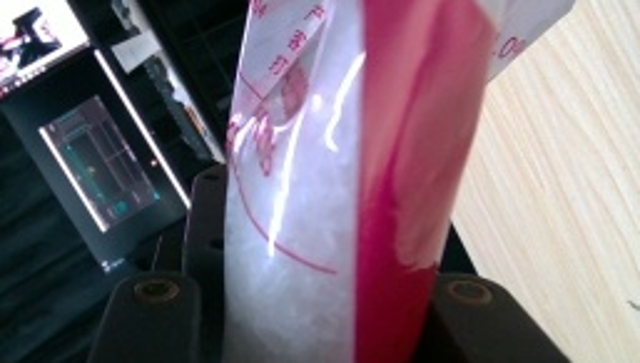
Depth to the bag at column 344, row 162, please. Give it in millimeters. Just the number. 61
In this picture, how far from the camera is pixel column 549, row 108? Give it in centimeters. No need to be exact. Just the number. 36
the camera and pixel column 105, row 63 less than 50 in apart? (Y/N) N
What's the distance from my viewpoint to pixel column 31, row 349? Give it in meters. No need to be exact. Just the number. 2.89
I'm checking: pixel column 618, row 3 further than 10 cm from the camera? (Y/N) Y
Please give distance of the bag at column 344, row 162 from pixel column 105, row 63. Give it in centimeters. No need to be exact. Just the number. 236
